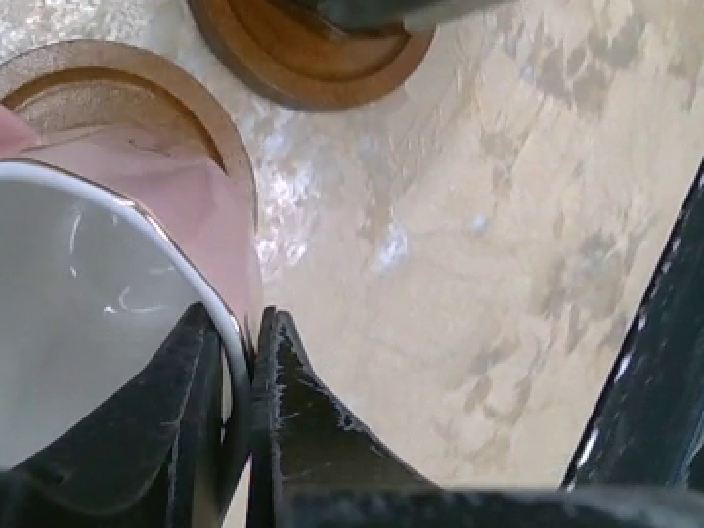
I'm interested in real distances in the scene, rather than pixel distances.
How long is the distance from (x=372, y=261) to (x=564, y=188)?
4.44 inches

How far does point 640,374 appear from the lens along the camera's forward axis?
391 mm

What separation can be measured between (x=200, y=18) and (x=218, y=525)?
194mm

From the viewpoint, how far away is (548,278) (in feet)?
1.185

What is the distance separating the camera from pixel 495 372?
34.5 cm

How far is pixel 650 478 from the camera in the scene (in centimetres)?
39.2

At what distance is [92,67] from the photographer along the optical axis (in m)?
0.238

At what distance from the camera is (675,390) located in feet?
1.324

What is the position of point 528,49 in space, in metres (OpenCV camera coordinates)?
(0.082, -0.099, 0.353)

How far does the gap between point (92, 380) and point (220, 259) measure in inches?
2.36

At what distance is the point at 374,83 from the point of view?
0.294 meters

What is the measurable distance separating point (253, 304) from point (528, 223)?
9.14 inches

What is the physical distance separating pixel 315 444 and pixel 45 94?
0.622 ft

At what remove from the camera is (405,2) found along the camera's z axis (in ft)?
0.730

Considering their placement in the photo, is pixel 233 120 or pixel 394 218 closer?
pixel 233 120

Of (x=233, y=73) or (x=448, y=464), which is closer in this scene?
(x=233, y=73)

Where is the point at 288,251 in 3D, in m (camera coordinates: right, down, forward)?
(-0.024, -0.005, 0.288)

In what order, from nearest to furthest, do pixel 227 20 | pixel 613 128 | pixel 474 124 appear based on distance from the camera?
pixel 227 20, pixel 474 124, pixel 613 128

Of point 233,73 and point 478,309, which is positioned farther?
point 478,309

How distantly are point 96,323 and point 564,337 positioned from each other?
0.246 metres

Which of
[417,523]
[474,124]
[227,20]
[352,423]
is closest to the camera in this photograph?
[417,523]

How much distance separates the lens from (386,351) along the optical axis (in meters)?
0.314

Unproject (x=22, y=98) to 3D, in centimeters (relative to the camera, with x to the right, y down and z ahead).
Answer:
(-10.3, -5.2, 22.7)
